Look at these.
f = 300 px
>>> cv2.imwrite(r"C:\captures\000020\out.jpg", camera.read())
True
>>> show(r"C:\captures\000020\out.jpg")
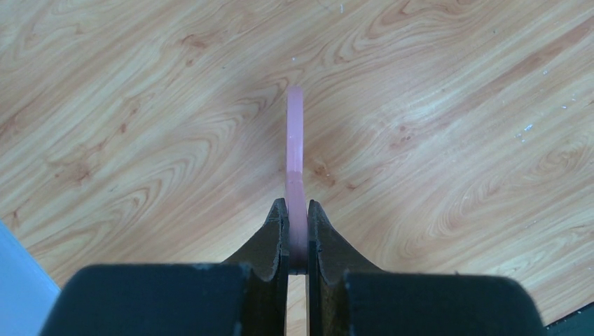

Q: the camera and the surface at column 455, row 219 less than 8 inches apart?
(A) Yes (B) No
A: (B) No
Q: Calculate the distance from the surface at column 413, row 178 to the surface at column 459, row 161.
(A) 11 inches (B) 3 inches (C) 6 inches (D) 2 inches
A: (D) 2 inches
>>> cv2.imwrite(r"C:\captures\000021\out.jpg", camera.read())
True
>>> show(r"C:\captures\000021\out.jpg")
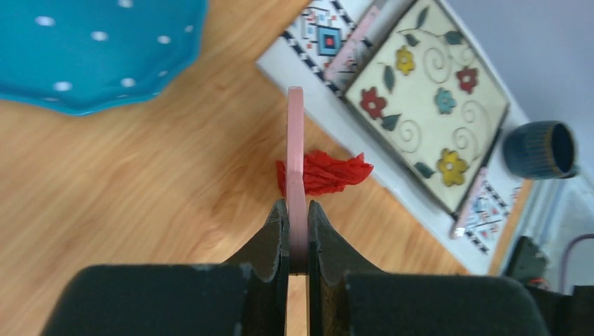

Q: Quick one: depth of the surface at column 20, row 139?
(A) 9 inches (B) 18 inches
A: (A) 9 inches
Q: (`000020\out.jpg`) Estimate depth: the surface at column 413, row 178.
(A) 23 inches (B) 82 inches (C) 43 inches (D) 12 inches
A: (D) 12 inches
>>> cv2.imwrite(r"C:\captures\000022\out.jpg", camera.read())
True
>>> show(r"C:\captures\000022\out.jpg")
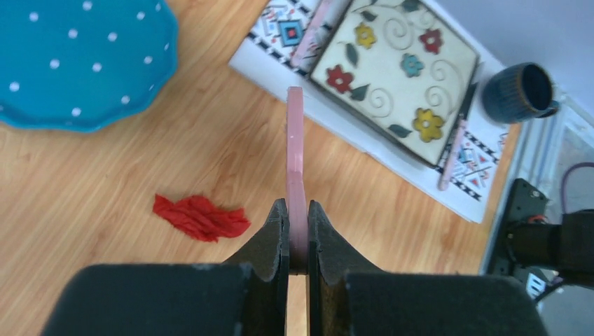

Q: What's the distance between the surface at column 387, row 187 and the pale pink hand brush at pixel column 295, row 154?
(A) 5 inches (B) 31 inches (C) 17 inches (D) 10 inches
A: (D) 10 inches
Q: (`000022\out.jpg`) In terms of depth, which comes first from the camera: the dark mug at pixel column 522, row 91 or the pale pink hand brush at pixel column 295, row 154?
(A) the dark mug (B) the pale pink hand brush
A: (B) the pale pink hand brush
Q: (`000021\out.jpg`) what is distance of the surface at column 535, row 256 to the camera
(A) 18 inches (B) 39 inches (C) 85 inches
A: (A) 18 inches
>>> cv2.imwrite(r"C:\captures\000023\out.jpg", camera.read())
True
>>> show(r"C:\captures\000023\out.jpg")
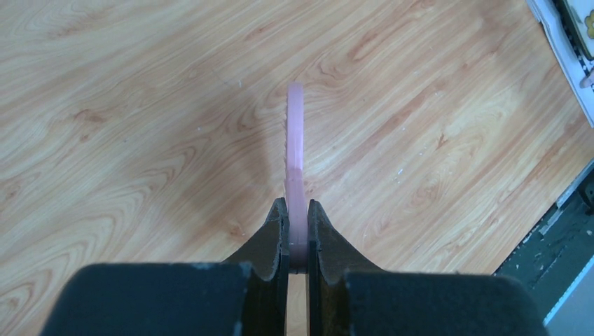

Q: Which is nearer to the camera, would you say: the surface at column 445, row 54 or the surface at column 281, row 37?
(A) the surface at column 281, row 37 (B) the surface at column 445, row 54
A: (A) the surface at column 281, row 37
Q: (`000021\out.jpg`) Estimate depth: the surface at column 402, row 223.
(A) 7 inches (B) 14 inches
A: (B) 14 inches
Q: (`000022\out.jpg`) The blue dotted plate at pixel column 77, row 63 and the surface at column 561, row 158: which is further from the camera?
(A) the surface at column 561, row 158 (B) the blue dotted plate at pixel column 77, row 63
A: (A) the surface at column 561, row 158
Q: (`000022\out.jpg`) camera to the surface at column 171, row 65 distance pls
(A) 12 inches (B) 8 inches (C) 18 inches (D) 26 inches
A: (A) 12 inches
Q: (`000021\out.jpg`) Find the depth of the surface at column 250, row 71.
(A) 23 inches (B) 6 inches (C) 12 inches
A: (C) 12 inches
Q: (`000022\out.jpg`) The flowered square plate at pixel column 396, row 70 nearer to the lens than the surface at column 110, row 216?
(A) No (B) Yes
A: (A) No
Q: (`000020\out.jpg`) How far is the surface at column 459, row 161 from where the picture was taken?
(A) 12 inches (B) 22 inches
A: (A) 12 inches
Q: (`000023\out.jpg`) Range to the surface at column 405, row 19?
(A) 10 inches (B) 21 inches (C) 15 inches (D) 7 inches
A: (C) 15 inches
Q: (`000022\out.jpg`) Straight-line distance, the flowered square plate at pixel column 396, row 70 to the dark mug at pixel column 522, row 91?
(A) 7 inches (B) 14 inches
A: (A) 7 inches
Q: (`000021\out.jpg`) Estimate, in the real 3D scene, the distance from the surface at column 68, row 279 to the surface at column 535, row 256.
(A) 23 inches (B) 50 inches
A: (A) 23 inches
